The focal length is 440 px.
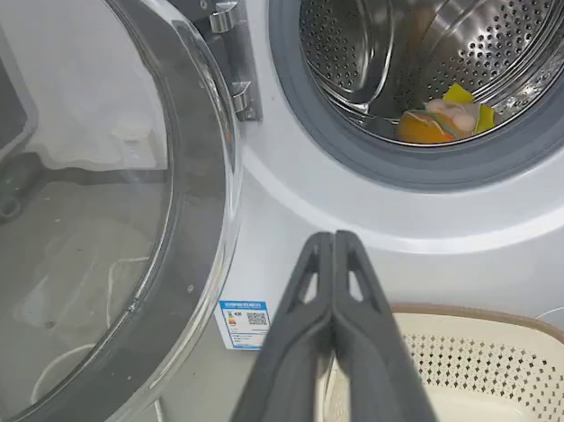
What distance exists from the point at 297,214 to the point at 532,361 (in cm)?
35.9

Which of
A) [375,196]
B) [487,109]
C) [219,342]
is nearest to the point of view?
[375,196]

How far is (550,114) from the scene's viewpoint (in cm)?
42.6

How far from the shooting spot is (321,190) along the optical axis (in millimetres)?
517

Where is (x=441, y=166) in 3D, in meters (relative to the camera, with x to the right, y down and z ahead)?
(0.180, -0.050, 0.482)

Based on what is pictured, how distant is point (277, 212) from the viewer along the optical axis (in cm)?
52.6

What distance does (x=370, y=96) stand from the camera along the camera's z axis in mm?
828

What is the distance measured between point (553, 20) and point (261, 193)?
51.4 centimetres

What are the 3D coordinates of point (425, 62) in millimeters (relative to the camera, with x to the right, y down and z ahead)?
(259, -268, 771)

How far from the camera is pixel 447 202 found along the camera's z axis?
1.620 ft

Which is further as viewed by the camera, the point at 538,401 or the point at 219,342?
the point at 219,342

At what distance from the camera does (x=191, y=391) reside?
0.688 m

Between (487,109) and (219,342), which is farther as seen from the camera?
(219,342)

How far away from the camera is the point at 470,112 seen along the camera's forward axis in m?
0.663

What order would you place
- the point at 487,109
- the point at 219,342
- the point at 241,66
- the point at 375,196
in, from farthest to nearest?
1. the point at 219,342
2. the point at 487,109
3. the point at 375,196
4. the point at 241,66

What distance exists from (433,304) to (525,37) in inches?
18.11

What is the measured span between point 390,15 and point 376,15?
25 millimetres

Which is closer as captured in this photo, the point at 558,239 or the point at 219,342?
the point at 558,239

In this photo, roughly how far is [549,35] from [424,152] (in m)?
0.329

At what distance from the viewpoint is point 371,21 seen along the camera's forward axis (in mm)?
749

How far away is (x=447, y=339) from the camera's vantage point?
56.8 cm

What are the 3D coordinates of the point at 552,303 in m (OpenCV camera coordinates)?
(0.351, 0.122, 0.530)

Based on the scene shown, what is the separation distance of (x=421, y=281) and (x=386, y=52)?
0.439 meters
